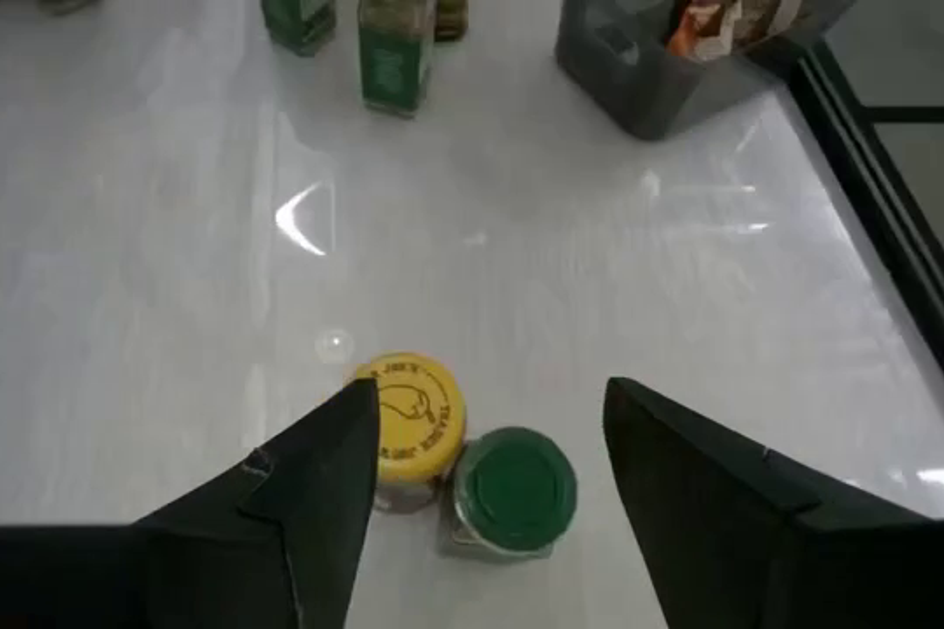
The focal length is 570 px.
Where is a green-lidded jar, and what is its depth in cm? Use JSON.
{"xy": [308, 34], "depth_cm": 42.7}
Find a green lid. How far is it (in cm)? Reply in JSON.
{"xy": [514, 474], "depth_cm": 20.5}
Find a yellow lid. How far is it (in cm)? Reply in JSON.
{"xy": [416, 387], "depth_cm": 21.7}
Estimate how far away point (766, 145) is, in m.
0.444
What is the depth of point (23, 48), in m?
0.417
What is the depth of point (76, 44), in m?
0.424
